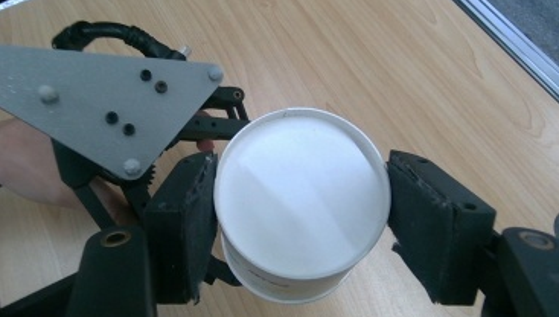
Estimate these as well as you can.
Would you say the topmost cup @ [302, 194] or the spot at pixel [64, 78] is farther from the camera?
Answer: The spot at pixel [64, 78].
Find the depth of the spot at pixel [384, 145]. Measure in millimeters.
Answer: 335 millimeters.
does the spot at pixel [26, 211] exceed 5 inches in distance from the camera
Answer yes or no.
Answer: Yes.
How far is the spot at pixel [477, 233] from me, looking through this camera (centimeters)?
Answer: 7 centimeters.
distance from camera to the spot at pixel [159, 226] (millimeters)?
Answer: 68 millimeters.
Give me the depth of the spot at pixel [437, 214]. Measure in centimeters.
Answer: 8 centimeters.
